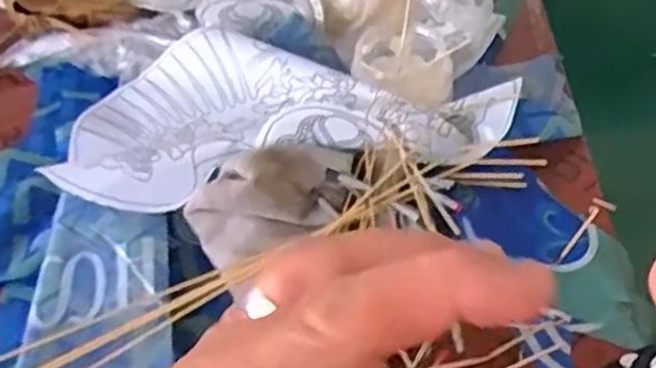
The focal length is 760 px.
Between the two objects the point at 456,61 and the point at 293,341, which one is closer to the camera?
the point at 293,341

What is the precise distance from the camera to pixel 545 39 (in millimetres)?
917

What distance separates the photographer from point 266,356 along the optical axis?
153 millimetres

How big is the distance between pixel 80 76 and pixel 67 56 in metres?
0.036

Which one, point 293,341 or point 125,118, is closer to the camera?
point 293,341

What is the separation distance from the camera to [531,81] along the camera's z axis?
2.834 ft

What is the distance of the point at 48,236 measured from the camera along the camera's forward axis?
0.772m

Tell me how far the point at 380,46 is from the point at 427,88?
0.108 metres

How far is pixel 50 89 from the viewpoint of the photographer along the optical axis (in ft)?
3.182

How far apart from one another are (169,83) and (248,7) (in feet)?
0.412

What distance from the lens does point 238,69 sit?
0.860 metres

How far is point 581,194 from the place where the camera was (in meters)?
0.746

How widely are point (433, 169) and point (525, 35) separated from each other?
315mm

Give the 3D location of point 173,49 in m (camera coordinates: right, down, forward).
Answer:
(-0.176, -0.157, 0.915)

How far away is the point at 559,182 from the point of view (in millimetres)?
752

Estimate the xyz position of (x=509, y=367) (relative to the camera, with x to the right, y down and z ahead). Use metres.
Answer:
(0.149, 0.150, 0.613)

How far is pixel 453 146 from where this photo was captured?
0.740m

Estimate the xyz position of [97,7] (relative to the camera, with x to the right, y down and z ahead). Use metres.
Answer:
(-0.280, -0.218, 0.984)

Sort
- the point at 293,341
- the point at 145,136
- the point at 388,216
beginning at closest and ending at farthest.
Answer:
the point at 293,341
the point at 388,216
the point at 145,136

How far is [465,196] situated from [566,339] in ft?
0.548

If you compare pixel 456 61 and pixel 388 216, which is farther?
pixel 456 61

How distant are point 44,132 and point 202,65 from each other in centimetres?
19.8

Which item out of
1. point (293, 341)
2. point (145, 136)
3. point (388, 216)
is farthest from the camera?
point (145, 136)
